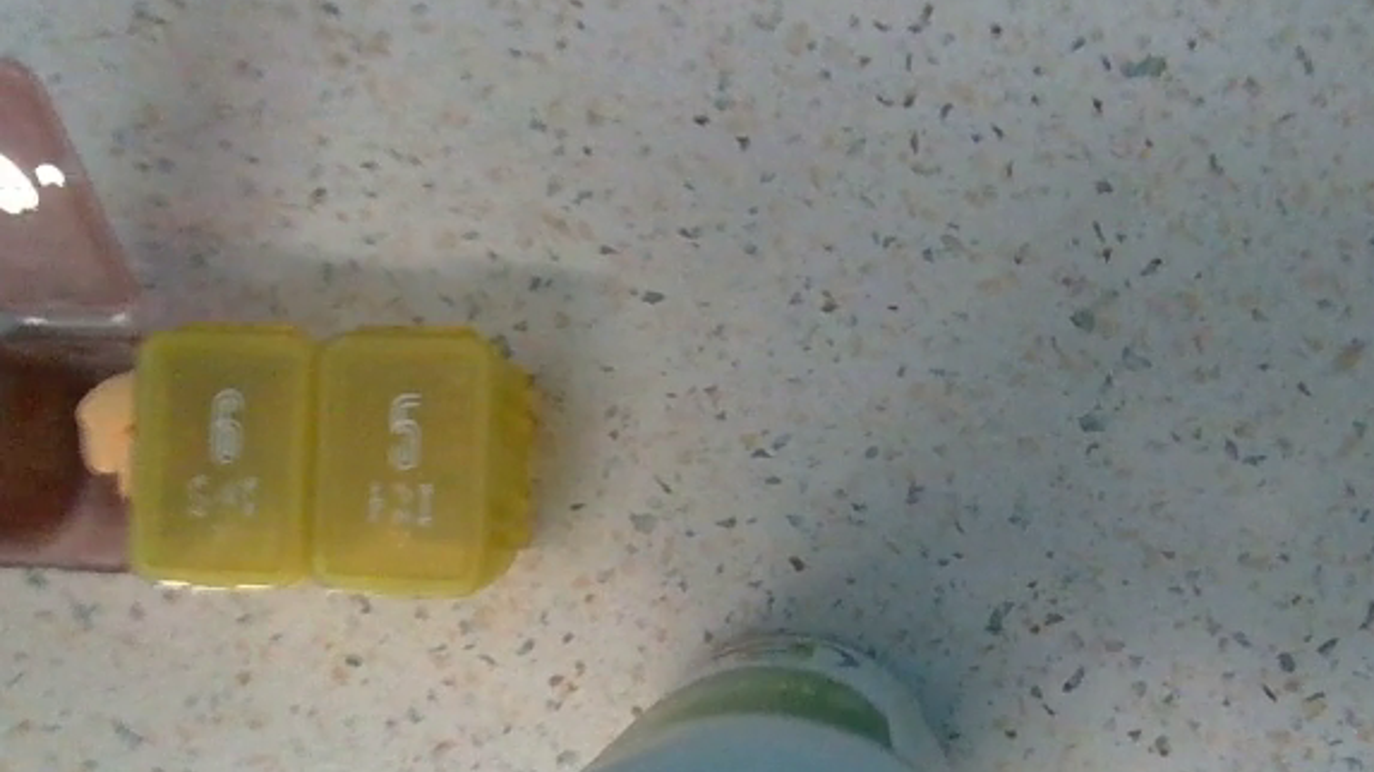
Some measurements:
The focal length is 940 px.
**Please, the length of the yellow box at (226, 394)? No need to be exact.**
4 cm, roughly.

